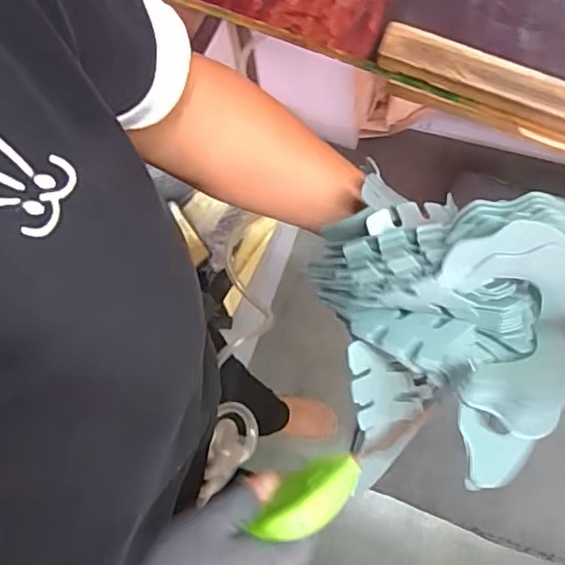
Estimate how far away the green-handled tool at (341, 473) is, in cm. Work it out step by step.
Opposite edges: (243, 531), (428, 411)
Actual size parallel to the image plane ≈ 13.7 cm
Apparent size = sqrt((428 - 243)^2 + (531 - 411)^2) = 221 px
Focal length ≈ 560 px
Depth = focal length * actual size / apparent size = 560 * 13.7 / 221 = 34.7 cm
